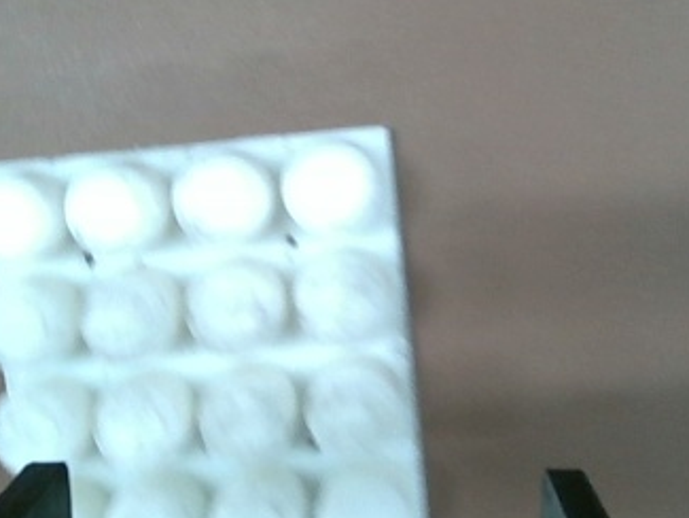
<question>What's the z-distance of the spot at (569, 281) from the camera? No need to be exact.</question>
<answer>25 centimeters</answer>
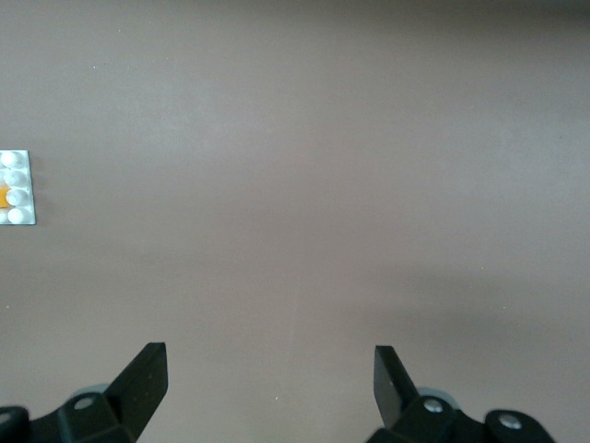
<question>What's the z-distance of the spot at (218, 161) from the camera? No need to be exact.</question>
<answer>60 centimeters</answer>
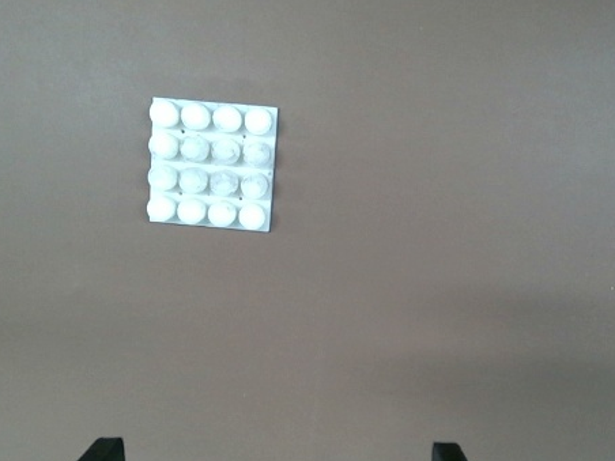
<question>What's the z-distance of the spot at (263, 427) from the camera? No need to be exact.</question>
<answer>59 centimeters</answer>
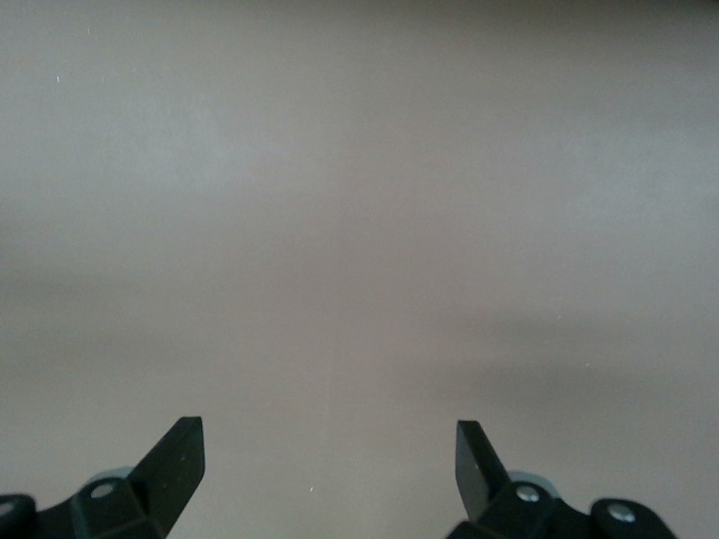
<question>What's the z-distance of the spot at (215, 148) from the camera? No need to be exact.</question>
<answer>57 centimeters</answer>
